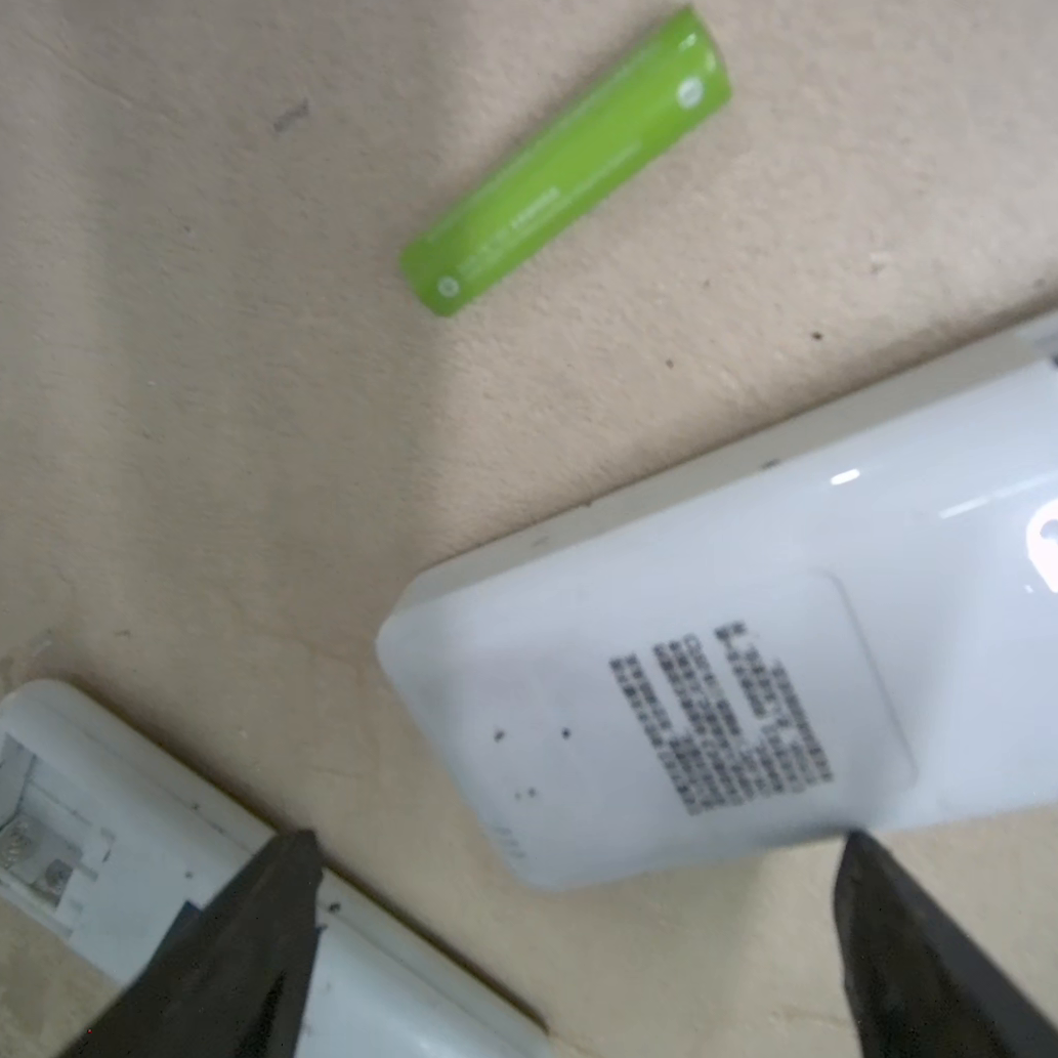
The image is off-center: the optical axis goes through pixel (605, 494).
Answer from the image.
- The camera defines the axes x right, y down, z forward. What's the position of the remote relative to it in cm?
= 2.1, 1.7, 8.4
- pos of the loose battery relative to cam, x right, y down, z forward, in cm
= 0.0, -3.3, 7.7
